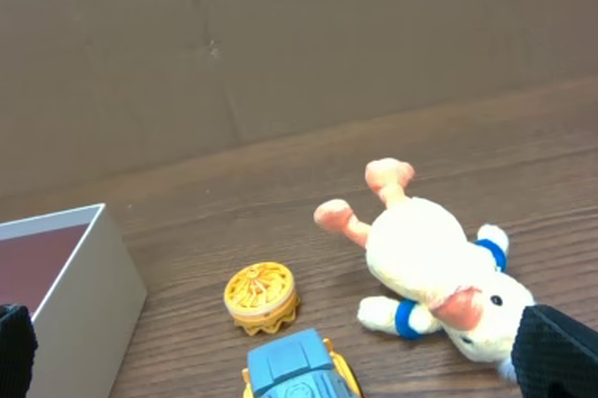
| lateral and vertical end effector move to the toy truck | Right 0.01 m; down 0.12 m. |
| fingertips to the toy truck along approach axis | 0.09 m. |
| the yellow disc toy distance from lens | 0.35 m. |
